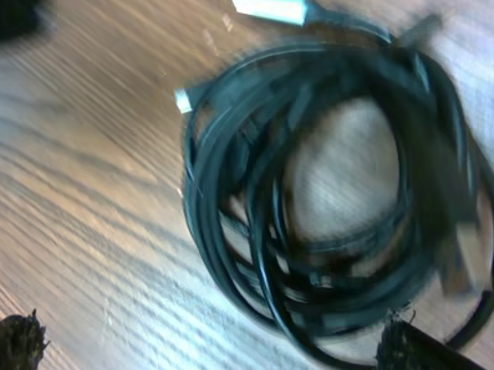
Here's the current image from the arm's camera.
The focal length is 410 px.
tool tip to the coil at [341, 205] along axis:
77 mm
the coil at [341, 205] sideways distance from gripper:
Right 52 mm
